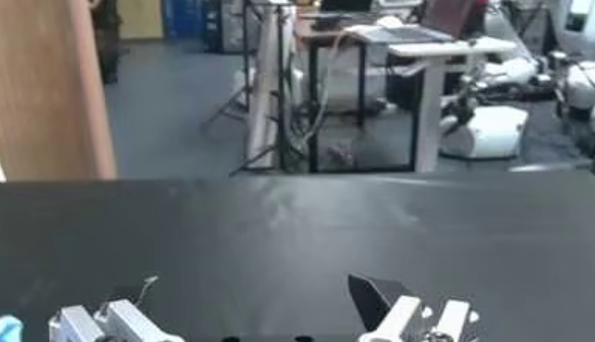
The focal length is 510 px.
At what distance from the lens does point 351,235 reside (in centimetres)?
52.9

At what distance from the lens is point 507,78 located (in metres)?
1.942

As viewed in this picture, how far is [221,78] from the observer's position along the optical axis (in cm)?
494.1

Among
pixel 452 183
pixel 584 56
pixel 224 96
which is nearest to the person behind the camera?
pixel 452 183

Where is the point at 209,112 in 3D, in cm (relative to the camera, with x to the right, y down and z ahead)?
(-69.6, -45.8, 391.8)

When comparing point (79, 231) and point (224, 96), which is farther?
point (224, 96)

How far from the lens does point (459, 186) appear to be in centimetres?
63.6

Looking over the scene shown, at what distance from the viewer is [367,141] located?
324.0 centimetres

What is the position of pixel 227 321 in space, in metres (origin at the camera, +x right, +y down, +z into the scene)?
(-0.056, 0.120, 0.403)

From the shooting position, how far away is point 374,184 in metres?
0.640

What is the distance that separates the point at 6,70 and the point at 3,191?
55.05 inches

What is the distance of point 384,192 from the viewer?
24.45 inches

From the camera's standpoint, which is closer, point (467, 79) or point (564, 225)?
point (564, 225)

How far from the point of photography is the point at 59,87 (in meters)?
1.894

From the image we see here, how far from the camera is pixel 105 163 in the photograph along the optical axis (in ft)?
5.542

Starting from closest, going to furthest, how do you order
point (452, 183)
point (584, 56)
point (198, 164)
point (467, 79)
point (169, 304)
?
point (169, 304) → point (452, 183) → point (584, 56) → point (467, 79) → point (198, 164)

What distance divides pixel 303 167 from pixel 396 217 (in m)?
2.046

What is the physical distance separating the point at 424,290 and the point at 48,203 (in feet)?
1.445

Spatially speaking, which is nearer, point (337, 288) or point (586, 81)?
point (337, 288)

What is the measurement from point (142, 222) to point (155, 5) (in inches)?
257.31

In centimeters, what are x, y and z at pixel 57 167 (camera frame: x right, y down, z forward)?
(-99.0, -1.2, 198.8)

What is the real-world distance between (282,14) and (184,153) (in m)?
1.214

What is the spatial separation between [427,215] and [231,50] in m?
5.793
